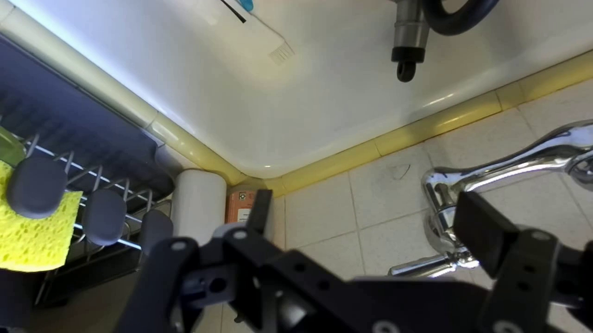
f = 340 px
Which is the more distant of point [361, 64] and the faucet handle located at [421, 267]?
Between point [361, 64] and the faucet handle located at [421, 267], the object deeper in the scene is point [361, 64].
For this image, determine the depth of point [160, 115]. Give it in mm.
The distance from the camera to point [160, 115] is 406 millimeters.
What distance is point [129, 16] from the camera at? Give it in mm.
From the lens, point [129, 16] is about 384 millimeters away.
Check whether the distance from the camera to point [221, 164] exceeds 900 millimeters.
no
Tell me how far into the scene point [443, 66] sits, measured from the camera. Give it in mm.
Relative to the camera, point [443, 66] sits at a depth of 422 millimeters.
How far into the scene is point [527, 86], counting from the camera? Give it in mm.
The depth of point [527, 86] is 390 millimeters.
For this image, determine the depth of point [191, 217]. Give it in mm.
Point [191, 217] is at a depth of 415 millimeters.
